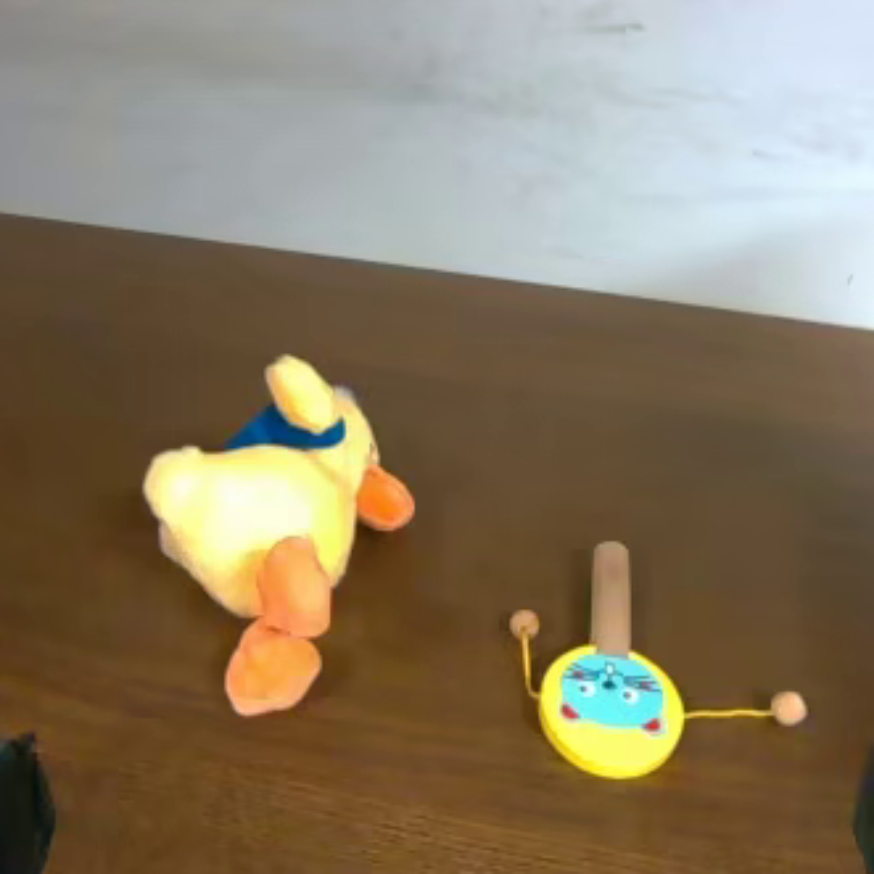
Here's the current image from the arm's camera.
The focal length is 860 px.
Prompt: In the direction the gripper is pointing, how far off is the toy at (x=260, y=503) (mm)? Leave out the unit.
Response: 199

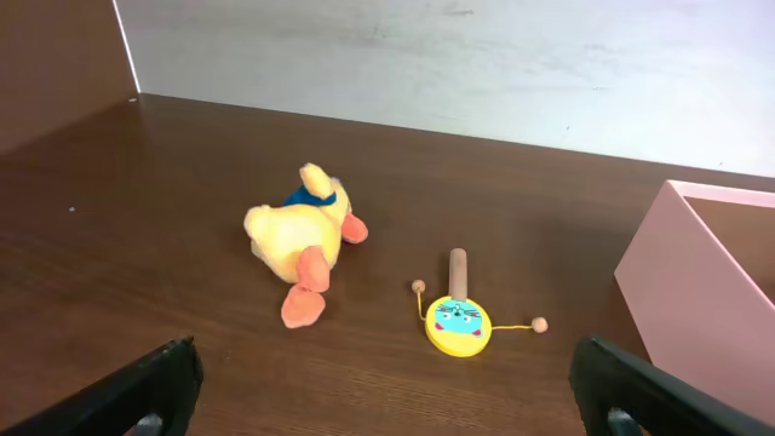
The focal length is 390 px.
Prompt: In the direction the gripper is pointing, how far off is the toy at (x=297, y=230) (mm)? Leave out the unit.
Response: 199

